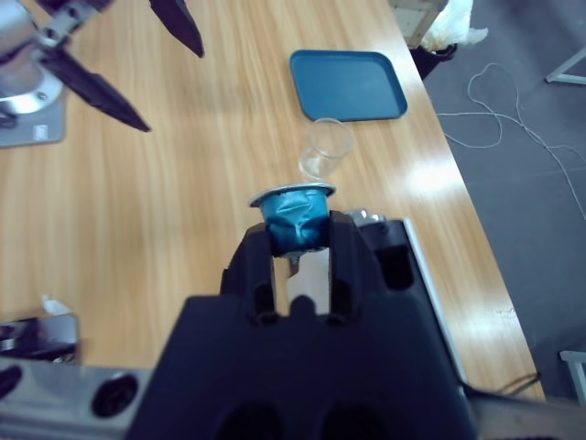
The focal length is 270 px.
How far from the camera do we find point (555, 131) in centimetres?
189.3

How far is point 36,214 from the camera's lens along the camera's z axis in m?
0.366

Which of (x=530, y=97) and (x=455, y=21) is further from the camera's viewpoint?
(x=530, y=97)

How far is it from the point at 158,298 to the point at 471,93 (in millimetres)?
2193

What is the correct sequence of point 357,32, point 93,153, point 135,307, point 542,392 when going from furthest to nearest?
point 357,32, point 542,392, point 93,153, point 135,307

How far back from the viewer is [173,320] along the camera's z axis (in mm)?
371

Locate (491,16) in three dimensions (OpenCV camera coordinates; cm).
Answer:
(155.7, -177.1, 214.7)

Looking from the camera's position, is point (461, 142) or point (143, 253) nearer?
point (143, 253)

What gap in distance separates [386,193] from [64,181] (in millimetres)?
518

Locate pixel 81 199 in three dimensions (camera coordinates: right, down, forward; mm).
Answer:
(-314, -48, 386)

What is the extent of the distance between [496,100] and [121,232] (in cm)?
233.4

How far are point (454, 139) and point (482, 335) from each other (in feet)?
4.908

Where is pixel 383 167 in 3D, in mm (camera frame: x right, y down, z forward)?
(161, -128, 528)

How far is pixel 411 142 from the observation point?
563 mm

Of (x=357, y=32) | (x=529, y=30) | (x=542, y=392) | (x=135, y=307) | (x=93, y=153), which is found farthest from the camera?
(x=529, y=30)

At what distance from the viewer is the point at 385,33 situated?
25.31 inches

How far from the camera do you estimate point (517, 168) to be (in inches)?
66.43

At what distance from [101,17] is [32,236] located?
411mm

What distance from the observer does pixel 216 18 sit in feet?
1.757

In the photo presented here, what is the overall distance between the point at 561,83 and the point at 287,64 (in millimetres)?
2784

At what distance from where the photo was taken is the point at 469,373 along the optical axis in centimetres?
44.9

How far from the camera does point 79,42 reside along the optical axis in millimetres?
452

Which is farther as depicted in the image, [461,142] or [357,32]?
[461,142]
